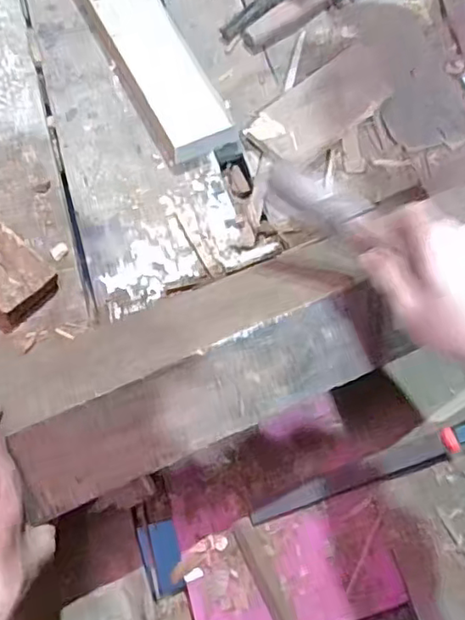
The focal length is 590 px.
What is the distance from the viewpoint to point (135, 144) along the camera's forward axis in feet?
2.28

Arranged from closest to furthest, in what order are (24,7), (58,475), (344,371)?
(58,475) < (344,371) < (24,7)

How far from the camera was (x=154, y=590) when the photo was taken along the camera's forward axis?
0.54m

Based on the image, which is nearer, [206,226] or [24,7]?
[206,226]

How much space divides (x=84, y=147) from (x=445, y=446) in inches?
20.16

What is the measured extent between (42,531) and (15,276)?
0.865 ft

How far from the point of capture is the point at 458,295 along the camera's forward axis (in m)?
0.33

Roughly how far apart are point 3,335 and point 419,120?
0.55 metres

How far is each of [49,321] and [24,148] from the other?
22.8 centimetres

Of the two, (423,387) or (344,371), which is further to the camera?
(423,387)

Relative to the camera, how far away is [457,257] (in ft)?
1.13

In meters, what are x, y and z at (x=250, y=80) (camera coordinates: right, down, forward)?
(0.023, -0.294, 0.742)

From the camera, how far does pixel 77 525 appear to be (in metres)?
0.54

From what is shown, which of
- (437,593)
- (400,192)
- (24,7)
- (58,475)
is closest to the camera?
(58,475)

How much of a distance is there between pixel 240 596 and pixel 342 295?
28.7 centimetres

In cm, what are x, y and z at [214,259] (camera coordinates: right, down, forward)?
(-2.0, -5.6, 64.7)

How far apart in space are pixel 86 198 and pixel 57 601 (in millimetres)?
405

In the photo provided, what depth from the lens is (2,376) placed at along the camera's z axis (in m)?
0.48

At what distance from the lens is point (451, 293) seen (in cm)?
33.0

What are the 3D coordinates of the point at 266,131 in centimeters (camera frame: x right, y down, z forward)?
(4.1, -21.1, 69.2)

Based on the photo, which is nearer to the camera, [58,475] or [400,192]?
[58,475]

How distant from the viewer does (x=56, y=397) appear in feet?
1.40

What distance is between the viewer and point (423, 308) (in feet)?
1.14
